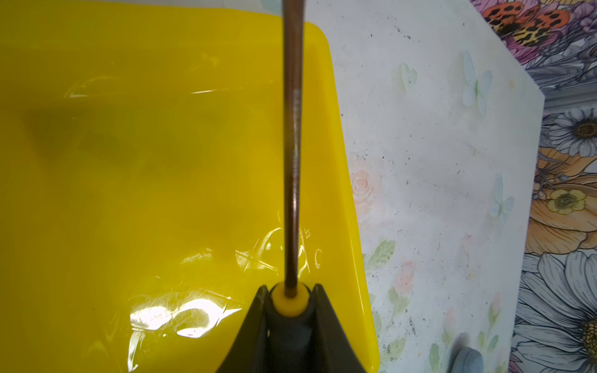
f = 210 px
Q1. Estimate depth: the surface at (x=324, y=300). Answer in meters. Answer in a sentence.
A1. The range from the camera to the surface at (x=324, y=300) is 0.072 m.

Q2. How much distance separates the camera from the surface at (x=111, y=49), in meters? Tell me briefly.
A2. The depth of the surface at (x=111, y=49) is 0.080 m.

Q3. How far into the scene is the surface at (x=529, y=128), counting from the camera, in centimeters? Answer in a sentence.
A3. The z-distance from the camera to the surface at (x=529, y=128) is 48.4 cm.

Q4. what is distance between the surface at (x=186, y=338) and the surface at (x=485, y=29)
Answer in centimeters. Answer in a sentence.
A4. The vector from the surface at (x=186, y=338) to the surface at (x=485, y=29) has a length of 59.5 cm.

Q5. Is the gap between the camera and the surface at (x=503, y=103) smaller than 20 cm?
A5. No

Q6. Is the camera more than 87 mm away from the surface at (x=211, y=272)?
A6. Yes

